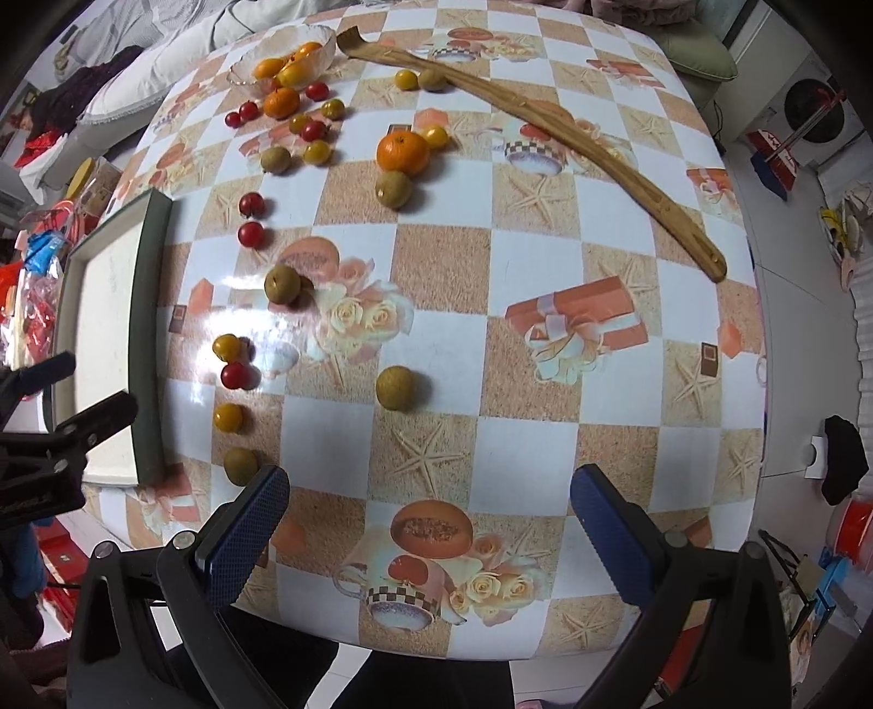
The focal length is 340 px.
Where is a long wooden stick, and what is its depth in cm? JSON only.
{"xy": [546, 118], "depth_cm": 21.2}
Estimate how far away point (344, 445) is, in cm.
21.2
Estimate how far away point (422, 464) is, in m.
0.207
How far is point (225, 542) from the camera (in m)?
0.068
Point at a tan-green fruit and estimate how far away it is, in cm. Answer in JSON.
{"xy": [394, 388], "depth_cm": 19.1}
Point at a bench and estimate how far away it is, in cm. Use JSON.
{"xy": [524, 273], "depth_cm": 21.2}
